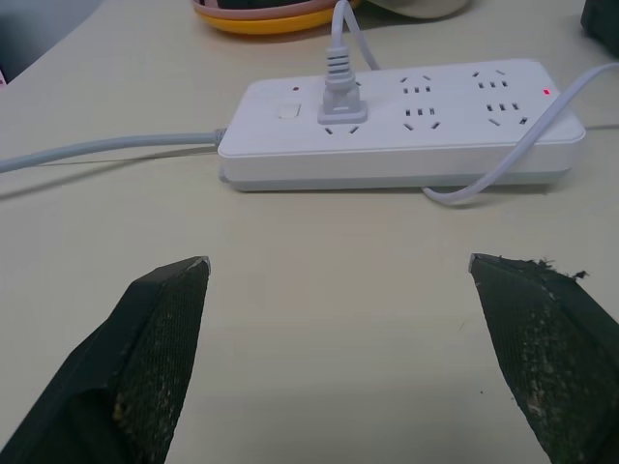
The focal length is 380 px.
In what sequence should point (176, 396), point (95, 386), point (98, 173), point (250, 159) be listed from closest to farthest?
point (95, 386) → point (176, 396) → point (250, 159) → point (98, 173)

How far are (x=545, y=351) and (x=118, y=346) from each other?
7.5 cm

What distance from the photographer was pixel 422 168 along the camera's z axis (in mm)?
200

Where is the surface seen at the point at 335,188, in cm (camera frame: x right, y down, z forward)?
(1.5, -2.6, 22.1)

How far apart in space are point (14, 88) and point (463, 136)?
1.447ft

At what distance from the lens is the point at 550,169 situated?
19.1cm

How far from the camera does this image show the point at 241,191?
0.233 meters

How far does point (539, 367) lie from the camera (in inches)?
2.84

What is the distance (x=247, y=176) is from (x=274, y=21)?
235 mm

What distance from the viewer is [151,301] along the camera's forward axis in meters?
0.070

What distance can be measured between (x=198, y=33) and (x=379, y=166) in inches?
13.52

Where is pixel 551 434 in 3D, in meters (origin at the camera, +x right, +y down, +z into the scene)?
(0.044, 0.037, 0.069)

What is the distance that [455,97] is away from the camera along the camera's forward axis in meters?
0.220

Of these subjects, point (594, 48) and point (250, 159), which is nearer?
point (250, 159)

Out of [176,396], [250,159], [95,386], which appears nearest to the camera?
[95,386]

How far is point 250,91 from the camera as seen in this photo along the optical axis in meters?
0.259

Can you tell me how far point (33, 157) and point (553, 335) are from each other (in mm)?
314

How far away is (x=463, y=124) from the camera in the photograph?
0.201 m

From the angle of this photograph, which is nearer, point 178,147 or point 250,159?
point 250,159

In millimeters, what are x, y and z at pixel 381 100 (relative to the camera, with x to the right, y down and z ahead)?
(43, -80, 227)

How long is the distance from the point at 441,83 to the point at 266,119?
0.110m

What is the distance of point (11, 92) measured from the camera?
384 millimetres

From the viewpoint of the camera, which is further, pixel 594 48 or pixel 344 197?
pixel 594 48
